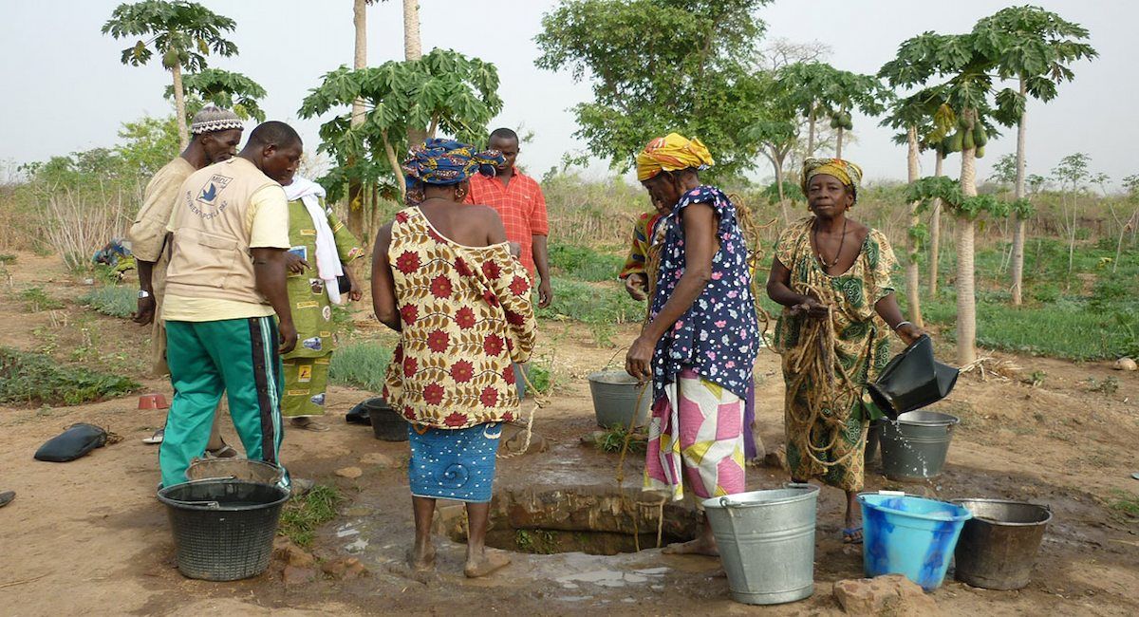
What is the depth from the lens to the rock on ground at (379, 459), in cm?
491.2
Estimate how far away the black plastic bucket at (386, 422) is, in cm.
530.9
